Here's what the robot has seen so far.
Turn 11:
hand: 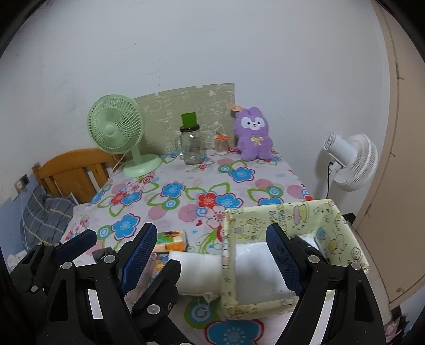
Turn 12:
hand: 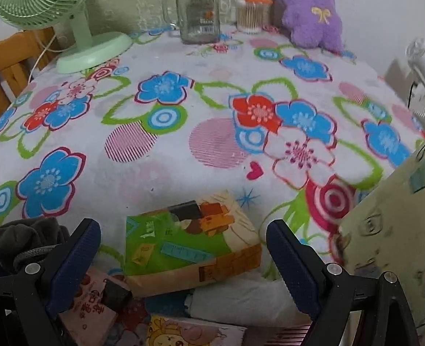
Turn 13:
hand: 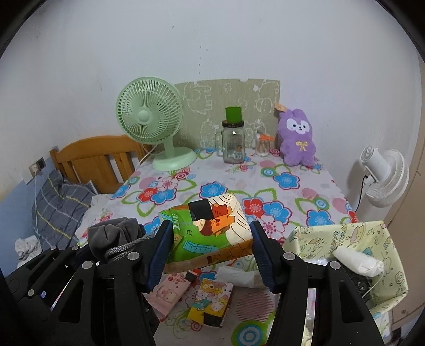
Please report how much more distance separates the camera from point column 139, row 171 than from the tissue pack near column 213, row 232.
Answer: Something like 0.456 m.
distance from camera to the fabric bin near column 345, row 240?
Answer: Approximately 0.182 m.
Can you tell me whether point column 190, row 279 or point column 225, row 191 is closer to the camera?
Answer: Point column 190, row 279 is closer to the camera.
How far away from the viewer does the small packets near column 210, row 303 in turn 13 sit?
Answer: 0.184 m.
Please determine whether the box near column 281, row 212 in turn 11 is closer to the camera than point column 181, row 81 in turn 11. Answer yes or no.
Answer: yes
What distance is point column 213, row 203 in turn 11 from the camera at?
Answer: Somewhere near 0.410 m.
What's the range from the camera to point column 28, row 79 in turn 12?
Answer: Estimated at 0.451 m.
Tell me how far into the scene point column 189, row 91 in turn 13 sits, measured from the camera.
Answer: Depth: 0.555 m.
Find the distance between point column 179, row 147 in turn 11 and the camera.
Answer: Maybe 0.711 m.
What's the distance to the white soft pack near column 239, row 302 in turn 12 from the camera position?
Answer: The camera is 0.106 m from the white soft pack near column 239, row 302 in turn 12.
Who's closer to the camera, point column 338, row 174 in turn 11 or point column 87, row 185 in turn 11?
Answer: Closer: point column 338, row 174 in turn 11
